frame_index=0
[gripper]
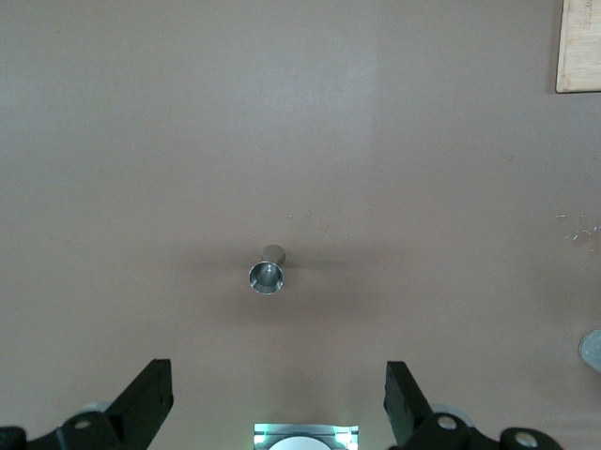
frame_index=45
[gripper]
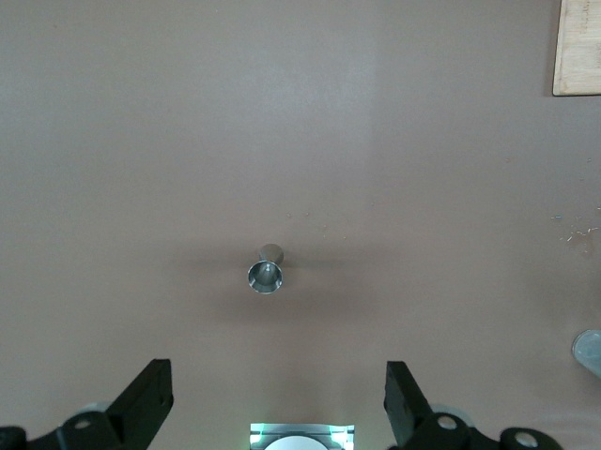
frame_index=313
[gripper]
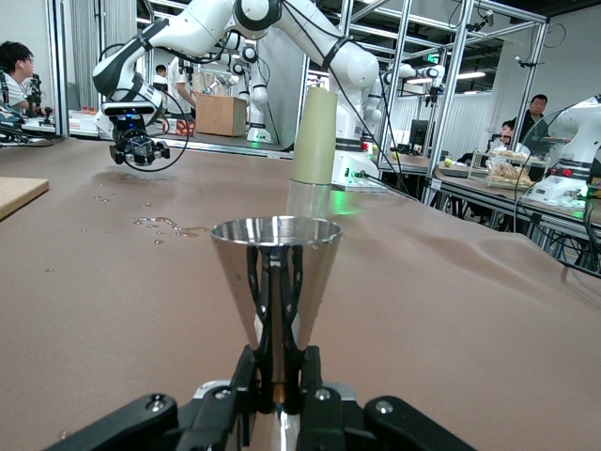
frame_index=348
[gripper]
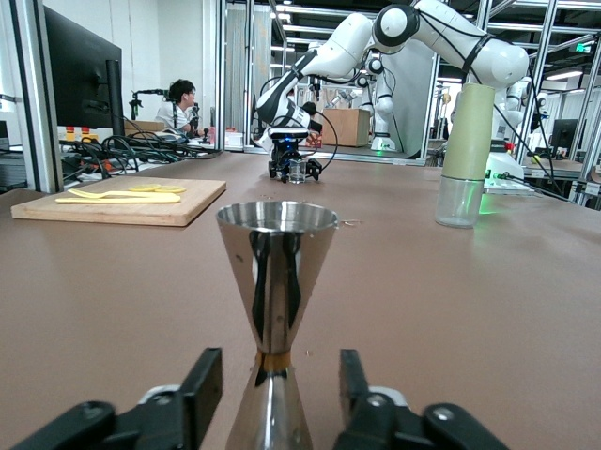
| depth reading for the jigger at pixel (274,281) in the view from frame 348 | 118 mm |
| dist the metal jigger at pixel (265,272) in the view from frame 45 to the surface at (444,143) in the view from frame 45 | 348 mm |
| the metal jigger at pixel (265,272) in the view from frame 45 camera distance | 522 mm |
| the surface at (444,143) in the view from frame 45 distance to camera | 578 mm |
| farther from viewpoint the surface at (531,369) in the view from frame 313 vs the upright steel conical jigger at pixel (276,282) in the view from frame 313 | The surface at (531,369) in the view from frame 313 |
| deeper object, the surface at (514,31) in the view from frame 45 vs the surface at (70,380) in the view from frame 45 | The surface at (70,380) in the view from frame 45 |
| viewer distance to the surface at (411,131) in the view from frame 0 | 571 mm |
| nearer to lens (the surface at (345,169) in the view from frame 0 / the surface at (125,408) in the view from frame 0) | The surface at (125,408) in the view from frame 0 |
